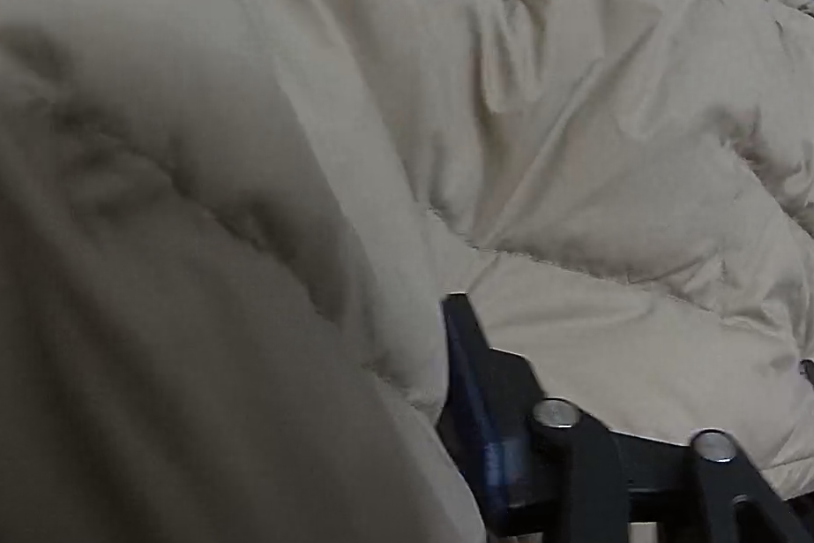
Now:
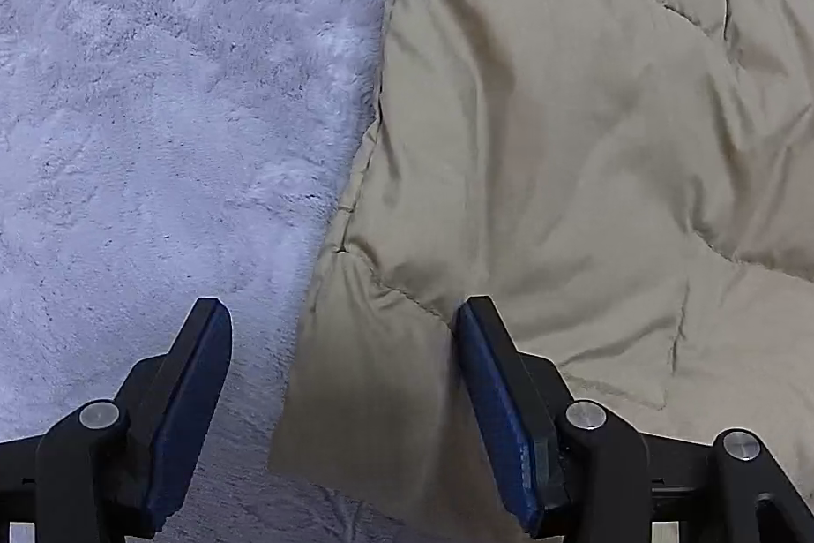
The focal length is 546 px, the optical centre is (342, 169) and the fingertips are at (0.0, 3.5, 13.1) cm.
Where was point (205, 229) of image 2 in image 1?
out of view
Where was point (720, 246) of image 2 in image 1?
[464, 231]
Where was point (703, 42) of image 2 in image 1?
out of view
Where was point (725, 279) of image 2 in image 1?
[471, 271]
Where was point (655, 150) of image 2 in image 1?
[389, 86]
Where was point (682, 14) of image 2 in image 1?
out of view
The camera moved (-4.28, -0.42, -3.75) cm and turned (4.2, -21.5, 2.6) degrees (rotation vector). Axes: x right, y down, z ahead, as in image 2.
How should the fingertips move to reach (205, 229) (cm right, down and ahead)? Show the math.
Match in image 1: out of view, so can't triangulate
Depth by eye ~ 16.0 cm
Right of the camera = (x - centre x) * depth / focal length = (205 - 342) * 16.0 / 546 = -4.0 cm
Down from the camera = (y - centre y) * depth / focal length = (229 - 169) * 16.0 / 546 = 1.8 cm
Offset = (right, down, depth) - fingertips = (-4.0, 1.8, 16.0) - (0.0, 3.5, 13.1) = (-4.0, -1.7, 2.9) cm
Between the fingers? no
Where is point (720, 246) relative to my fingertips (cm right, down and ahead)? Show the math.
Match in image 1: (464, 231)
Lens distortion: too large to triangulate
Depth by eye ~ 14.7 cm
Right of the camera ~ 12.5 cm
Down from the camera ~ 2.6 cm
Offset = (right, down, depth) - fingertips = (12.5, 2.6, 14.7) - (0.0, 3.5, 13.1) = (12.5, -0.9, 1.6) cm
Between the fingers? no
